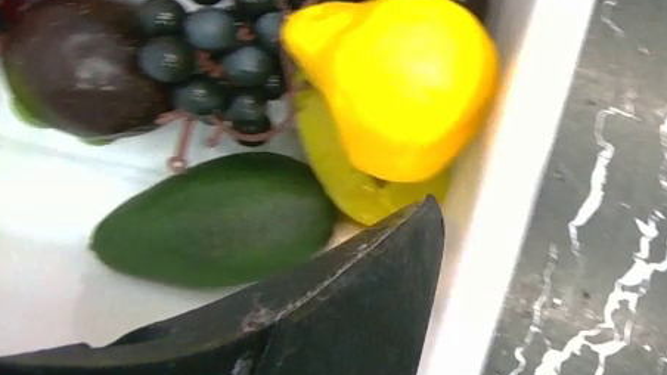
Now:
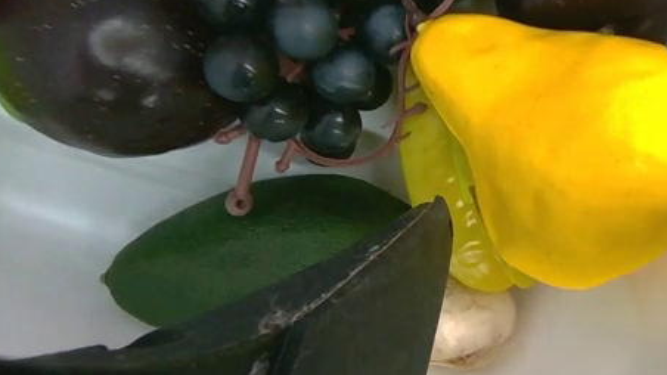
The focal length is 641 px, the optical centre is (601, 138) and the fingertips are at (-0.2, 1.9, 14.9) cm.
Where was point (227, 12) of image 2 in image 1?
[155, 21]
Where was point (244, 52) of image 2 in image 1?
[166, 46]
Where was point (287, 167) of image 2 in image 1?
[216, 143]
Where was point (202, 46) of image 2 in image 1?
[142, 48]
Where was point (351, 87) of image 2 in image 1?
[251, 70]
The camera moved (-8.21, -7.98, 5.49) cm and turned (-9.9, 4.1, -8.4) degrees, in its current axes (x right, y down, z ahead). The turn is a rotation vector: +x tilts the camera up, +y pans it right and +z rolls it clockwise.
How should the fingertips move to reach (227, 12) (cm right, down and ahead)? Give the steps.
In image 1: (155, 21)
Lens distortion: small
Corrected for the turn = (155, 21) rotated by (9.9, -4.1, 8.4) degrees = (87, -185)
Disparity in y = -185 - 12 = -197 px
Pixels from centre = -185 - 138 = -323 px
Depth = (focal length × move down - pixels from centre × move ahead) / disparity = (641 × (-7.98) - (-323) × 5.49) / (-197) = (-5115.18 - (-1773.27)) / (-197) = -3341.91 / (-197) = 17.0 cm
Right of the camera = (x - centre x) × depth / focal length = (227 - 601) × 17.0 / 641 = -9.9 cm
Down from the camera = (y - centre y) × depth / focal length = (12 - 138) × 17.0 / 641 = -3.3 cm
From the fingertips = (right, down, depth) - fingertips = (-9.9, -3.3, 17.0) - (-0.2, 1.9, 14.9) = (-9.7, -5.2, 2.1) cm
Is that point where the fingertips would close? no
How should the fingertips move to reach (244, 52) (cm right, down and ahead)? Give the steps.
In image 1: (166, 46)
Lens distortion: small
Corrected for the turn = (166, 46) rotated by (9.9, -4.1, 8.4) degrees = (99, -154)
Disparity in y = -154 - 52 = -206 px
Pixels from centre = -154 - 138 = -292 px
Depth = (focal length × move down - pixels from centre × move ahead) / disparity = (641 × (-7.98) - (-292) × 5.49) / (-206) = (-5115.18 - (-1603.08)) / (-206) = -3512.1 / (-206) = 17.0 cm
Right of the camera = (x - centre x) × depth / focal length = (244 - 601) × 17.0 / 641 = -9.5 cm
Down from the camera = (y - centre y) × depth / focal length = (52 - 138) × 17.0 / 641 = -2.3 cm
From the fingertips = (right, down, depth) - fingertips = (-9.5, -2.3, 17.0) - (-0.2, 1.9, 14.9) = (-9.3, -4.2, 2.1) cm
Is that point where the fingertips would close? no
